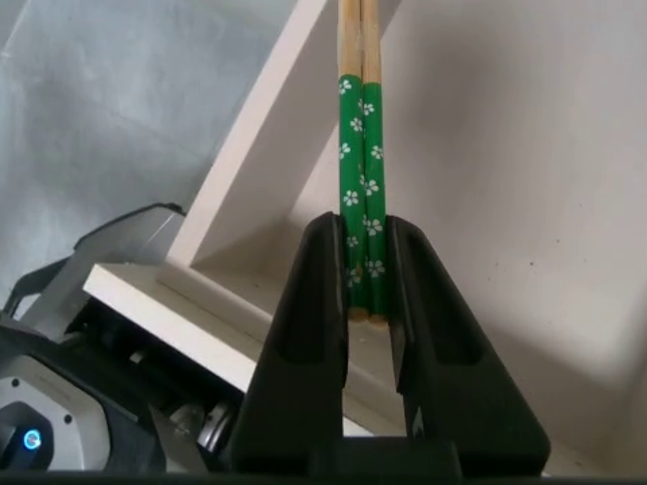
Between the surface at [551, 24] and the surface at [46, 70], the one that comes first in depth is the surface at [551, 24].
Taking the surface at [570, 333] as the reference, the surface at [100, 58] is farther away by 58.2 cm.
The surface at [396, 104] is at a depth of 42.0 cm.
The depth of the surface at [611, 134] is 39.0 cm.
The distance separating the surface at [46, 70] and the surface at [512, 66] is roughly 99.9 cm.
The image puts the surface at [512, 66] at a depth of 41.0 cm.
